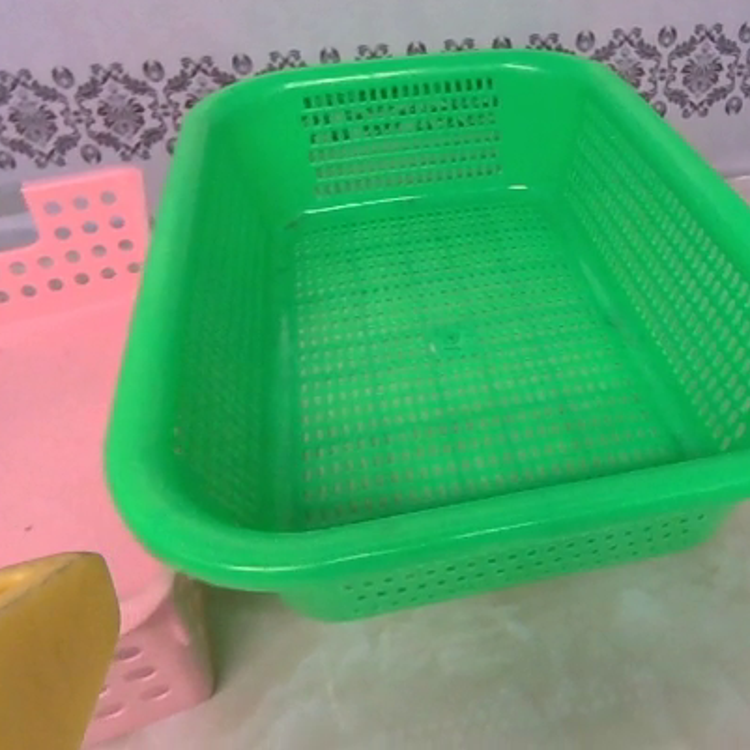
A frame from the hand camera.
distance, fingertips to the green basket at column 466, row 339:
31.9 cm
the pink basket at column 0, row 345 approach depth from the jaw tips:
30.3 cm
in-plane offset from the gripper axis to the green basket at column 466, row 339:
Left by 0.3 cm; down by 12.1 cm
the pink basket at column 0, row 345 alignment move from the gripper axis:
Left by 27.2 cm; down by 12.8 cm
